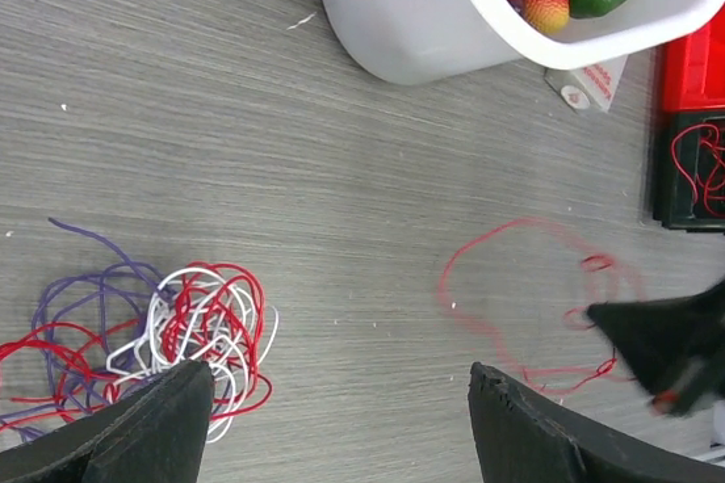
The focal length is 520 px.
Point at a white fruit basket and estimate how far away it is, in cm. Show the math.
Location: (411, 37)
Edge pixels: (339, 38), (674, 38)
Apparent size = 674 - 339 = 335 px
Real size ≈ 20.6 cm
Depth = focal length × real size / apparent size = 520 × 20.6 / 335 = 32.0 cm
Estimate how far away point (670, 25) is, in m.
0.31
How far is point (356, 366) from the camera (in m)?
0.39
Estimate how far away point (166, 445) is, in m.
0.11
